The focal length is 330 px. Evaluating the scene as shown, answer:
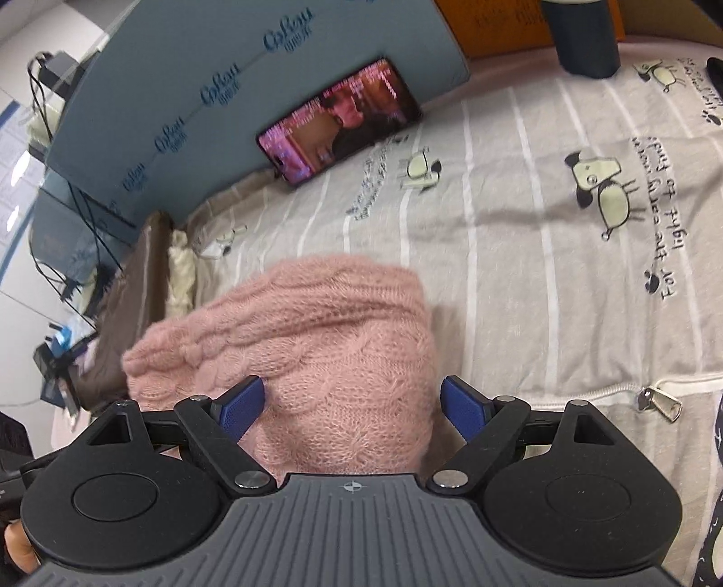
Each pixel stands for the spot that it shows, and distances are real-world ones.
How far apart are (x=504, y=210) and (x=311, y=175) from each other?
0.219 metres

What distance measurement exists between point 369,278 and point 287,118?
0.826 feet

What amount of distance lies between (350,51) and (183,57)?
0.161m

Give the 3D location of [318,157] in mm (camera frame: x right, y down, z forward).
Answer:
(-32, -147, 324)

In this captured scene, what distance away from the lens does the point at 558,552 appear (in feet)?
0.107

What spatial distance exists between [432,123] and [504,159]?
104 millimetres

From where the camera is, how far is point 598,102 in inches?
7.05

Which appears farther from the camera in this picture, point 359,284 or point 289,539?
point 359,284

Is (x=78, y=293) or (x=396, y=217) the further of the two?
(x=78, y=293)

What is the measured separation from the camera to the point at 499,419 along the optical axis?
0.080 metres

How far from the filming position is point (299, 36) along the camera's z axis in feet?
0.766

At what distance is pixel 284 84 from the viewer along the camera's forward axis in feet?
0.904

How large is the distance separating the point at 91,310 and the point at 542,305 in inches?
30.15

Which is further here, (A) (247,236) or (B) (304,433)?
(A) (247,236)

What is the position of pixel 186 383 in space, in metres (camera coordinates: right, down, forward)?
(-0.085, 0.043, 0.159)

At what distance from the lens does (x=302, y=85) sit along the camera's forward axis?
27.8 centimetres

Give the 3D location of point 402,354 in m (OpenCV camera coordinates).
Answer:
(0.020, 0.020, 0.124)

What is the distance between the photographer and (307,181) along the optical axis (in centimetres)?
34.1

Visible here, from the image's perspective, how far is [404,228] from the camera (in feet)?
0.738

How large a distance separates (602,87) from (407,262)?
23.6 centimetres

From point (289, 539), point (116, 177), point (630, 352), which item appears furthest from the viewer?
point (116, 177)

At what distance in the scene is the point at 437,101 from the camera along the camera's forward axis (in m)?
0.285

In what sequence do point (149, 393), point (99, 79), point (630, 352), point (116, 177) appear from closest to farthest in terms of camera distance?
point (630, 352) < point (149, 393) < point (99, 79) < point (116, 177)
